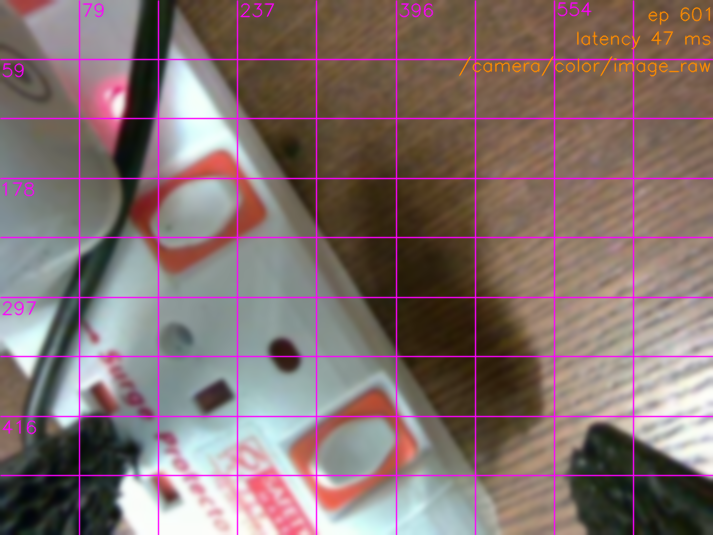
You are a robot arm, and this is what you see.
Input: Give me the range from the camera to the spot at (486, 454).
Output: The spot at (486, 454) sits about 11.4 centimeters away.
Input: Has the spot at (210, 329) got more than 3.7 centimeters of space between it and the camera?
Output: Yes.
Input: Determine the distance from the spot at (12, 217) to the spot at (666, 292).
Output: It comes to 11.9 centimeters.
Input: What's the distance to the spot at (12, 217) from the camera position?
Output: 6.2 centimeters or so.
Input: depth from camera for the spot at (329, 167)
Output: Approximately 10.9 centimeters.
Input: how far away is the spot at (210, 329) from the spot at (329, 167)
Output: Around 4.4 centimeters, point to point.
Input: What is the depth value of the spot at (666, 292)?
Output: Roughly 10.2 centimeters from the viewpoint.
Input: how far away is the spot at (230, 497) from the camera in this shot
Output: 9.6 centimeters or so.
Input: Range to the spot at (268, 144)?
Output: 10.9 centimeters.
